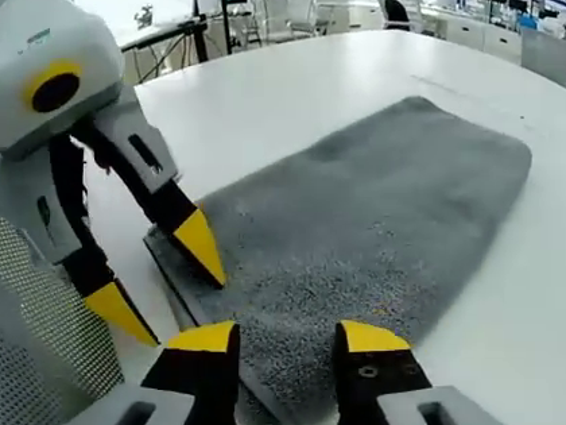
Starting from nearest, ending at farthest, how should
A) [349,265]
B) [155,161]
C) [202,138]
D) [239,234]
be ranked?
[155,161] < [349,265] < [239,234] < [202,138]

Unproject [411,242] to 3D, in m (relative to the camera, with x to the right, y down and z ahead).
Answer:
(0.084, 0.020, 0.173)

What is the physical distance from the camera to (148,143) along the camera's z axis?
14.4 cm

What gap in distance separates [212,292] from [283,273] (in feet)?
0.15

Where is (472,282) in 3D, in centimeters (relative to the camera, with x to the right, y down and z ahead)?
(13.0, 5.0, 16.1)

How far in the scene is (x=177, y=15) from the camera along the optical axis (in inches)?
26.10

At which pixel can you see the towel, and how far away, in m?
(387, 200), 0.202 m

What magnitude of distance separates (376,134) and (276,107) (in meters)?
0.17

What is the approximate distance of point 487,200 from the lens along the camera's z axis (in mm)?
194

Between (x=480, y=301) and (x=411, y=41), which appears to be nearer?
(x=480, y=301)

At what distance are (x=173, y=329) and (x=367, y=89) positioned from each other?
0.42 meters

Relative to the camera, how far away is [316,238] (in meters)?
0.18

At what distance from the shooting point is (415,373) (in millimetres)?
66

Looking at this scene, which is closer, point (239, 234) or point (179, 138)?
point (239, 234)

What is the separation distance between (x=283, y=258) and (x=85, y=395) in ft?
0.53

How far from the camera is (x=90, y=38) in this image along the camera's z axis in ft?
0.24

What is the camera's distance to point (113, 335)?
0.16 metres

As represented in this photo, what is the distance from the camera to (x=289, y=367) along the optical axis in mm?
125
